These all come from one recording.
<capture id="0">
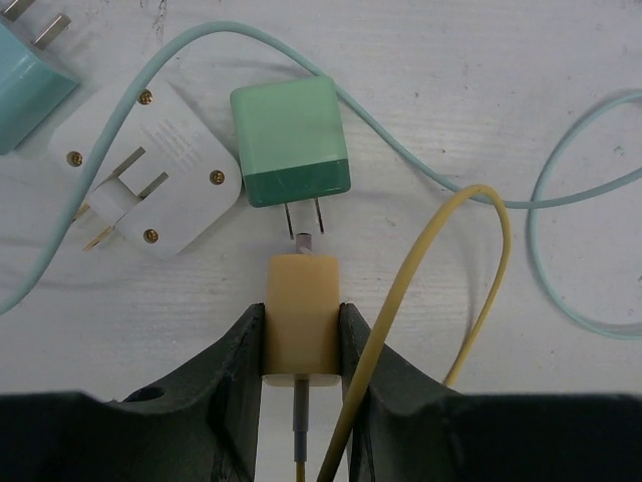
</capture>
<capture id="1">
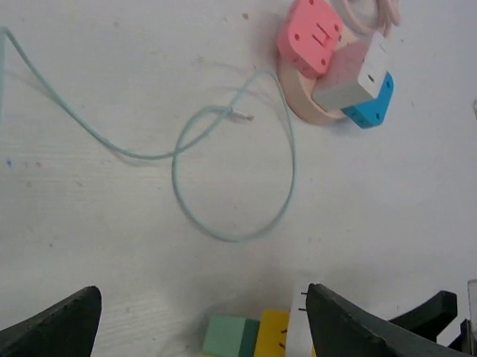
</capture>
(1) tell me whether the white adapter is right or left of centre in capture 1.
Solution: right
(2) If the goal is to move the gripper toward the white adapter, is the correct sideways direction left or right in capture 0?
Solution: left
